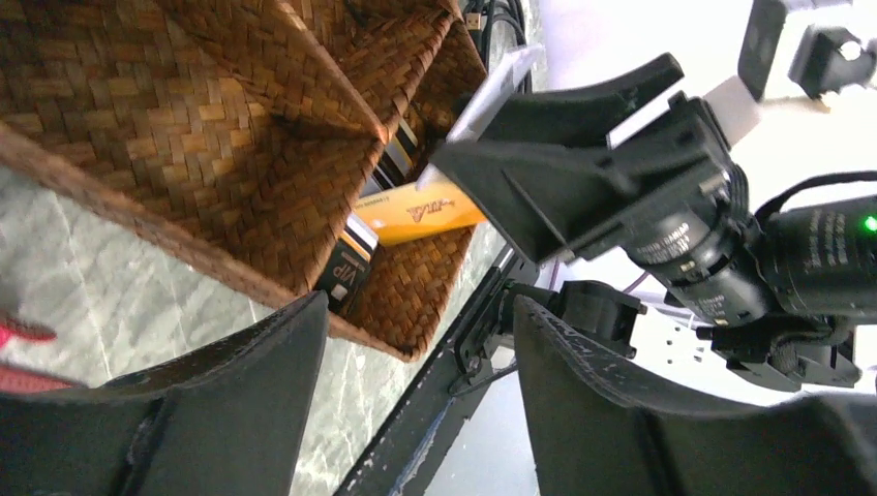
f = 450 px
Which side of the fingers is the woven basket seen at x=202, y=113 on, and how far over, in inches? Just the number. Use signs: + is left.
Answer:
4.5
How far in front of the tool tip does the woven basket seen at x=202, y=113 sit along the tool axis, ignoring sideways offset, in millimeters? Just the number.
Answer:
113
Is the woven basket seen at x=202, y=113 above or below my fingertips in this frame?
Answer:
above
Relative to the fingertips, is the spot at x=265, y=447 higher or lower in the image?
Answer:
lower
